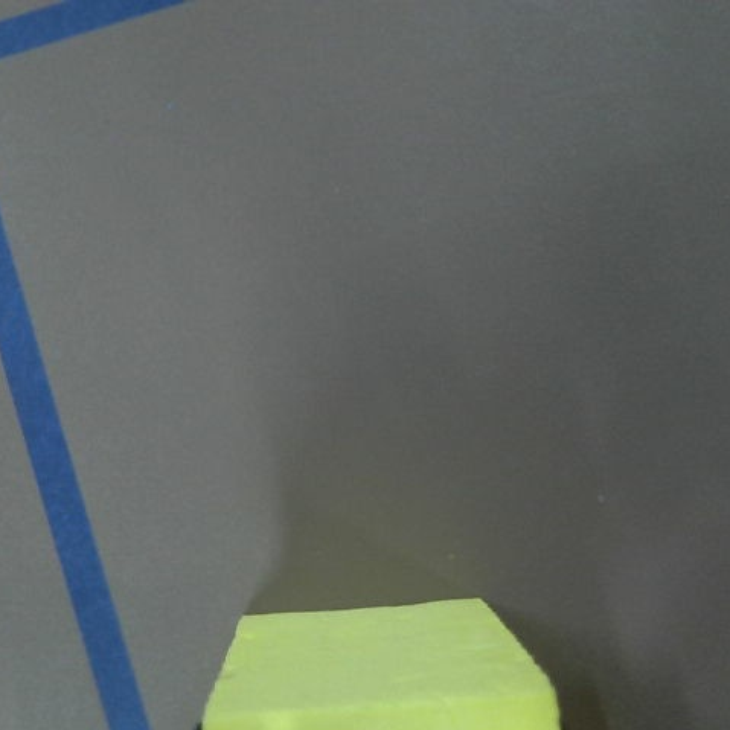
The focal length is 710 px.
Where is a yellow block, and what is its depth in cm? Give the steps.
Location: (384, 669)
Opposite edges: (223, 665), (538, 665)
Apparent size = 538 − 223 = 315 px
Real size ≈ 6.1 cm
Distance from the camera = focal length × real size / apparent size = 710 × 6.1 / 315 = 13.7 cm
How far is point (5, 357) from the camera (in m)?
0.186
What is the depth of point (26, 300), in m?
0.186
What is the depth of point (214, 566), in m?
0.184
